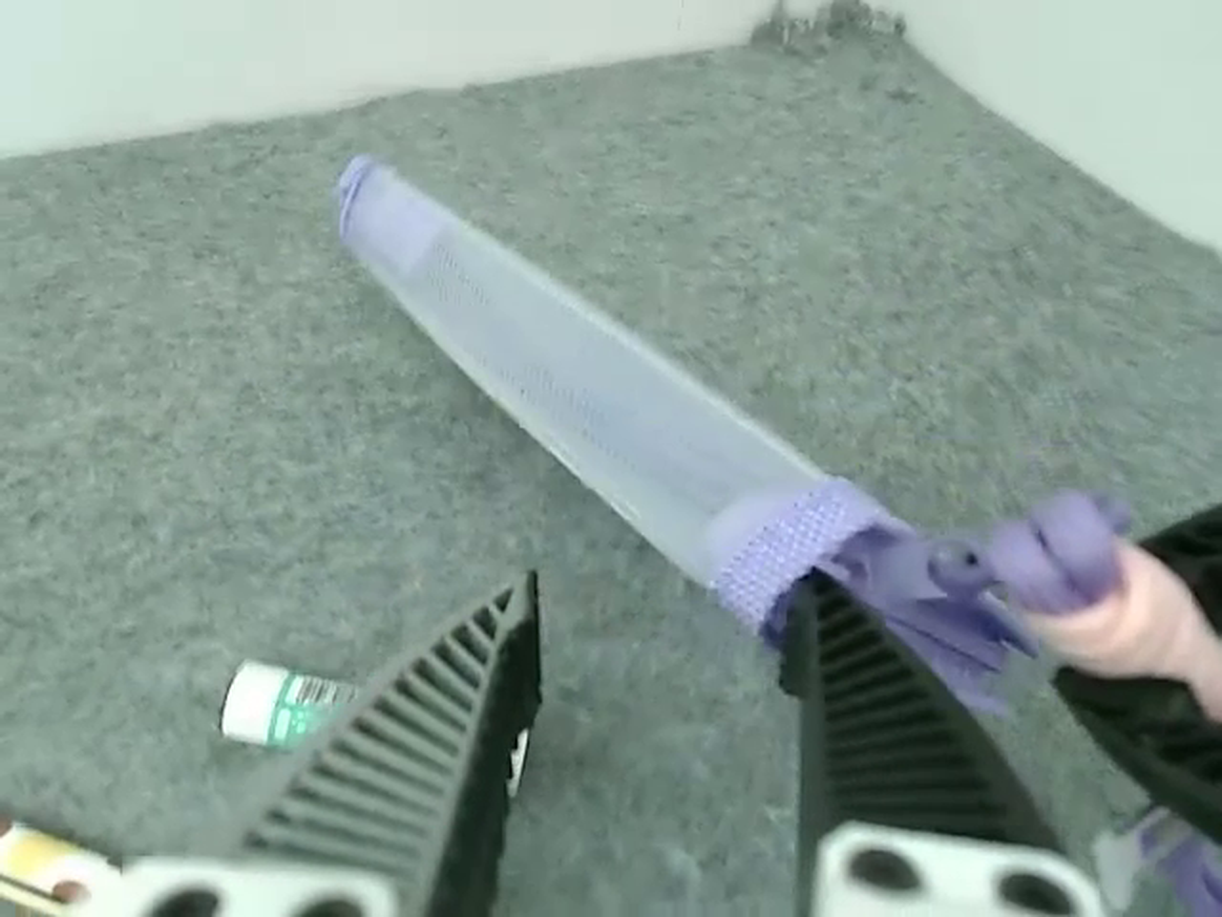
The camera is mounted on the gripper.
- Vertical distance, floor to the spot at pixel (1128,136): 3.1 cm.
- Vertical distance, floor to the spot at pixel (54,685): 0.0 cm.
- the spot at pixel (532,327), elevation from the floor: 12.0 cm.
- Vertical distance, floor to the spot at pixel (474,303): 11.4 cm.
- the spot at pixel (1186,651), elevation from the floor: 16.6 cm.
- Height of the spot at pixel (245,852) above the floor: 16.6 cm.
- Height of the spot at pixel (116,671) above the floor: 0.0 cm.
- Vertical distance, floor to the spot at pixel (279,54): 2.8 cm.
